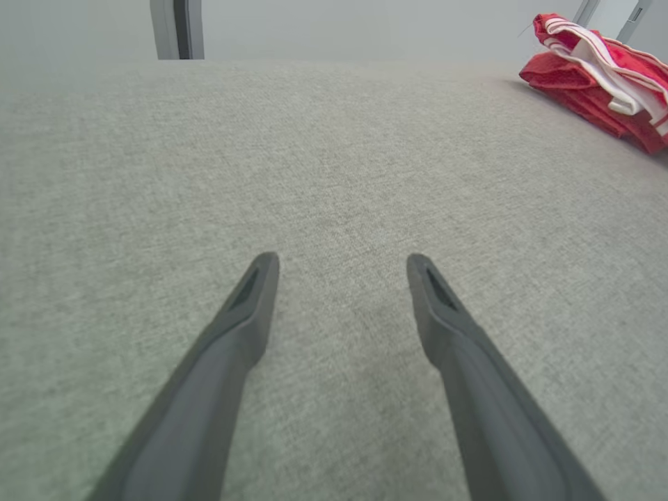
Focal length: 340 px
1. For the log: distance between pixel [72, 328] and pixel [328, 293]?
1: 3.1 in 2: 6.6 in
1
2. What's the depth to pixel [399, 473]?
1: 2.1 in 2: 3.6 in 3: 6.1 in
2
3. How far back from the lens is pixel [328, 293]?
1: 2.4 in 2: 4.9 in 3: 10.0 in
2
